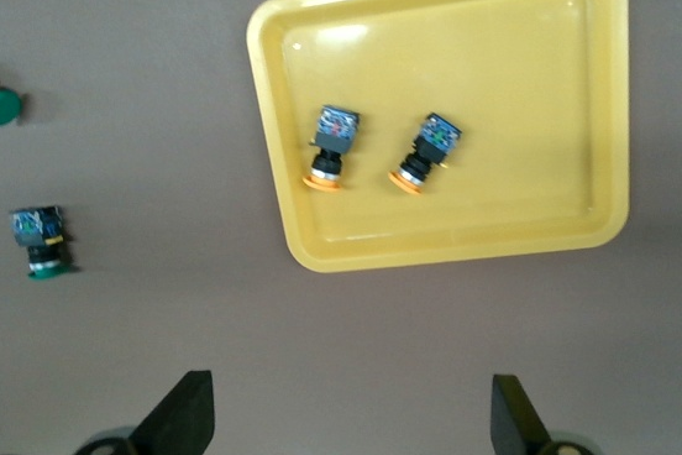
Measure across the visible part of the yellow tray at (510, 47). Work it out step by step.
Physical span ≈ 33.6 cm
Edge pixels: (268, 145), (627, 91)
Span in the image = √((627 - 268)² + (145 - 91)²) = 363 px
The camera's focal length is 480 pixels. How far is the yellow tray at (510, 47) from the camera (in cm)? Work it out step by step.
Depth = focal length · physical span / span in the image = 480 · 33.6 / 363 = 44.4 cm
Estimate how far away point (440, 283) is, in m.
0.52
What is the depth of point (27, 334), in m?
0.58
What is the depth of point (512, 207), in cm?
48.8
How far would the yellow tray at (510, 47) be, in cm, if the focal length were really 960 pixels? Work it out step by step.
Depth = focal length · physical span / span in the image = 960 · 33.6 / 363 = 88.9 cm
